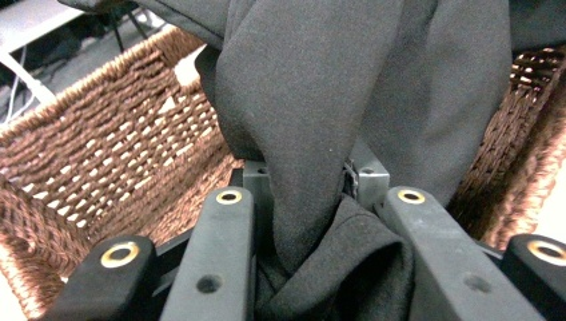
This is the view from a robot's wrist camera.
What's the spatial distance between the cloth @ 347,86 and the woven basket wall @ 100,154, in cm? 23.1
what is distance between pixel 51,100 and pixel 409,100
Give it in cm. 22.8
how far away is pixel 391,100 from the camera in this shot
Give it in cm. 14.4
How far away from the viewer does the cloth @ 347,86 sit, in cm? 7.8
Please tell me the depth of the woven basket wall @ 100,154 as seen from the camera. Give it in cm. 23.6
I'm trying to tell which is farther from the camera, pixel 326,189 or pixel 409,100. pixel 409,100
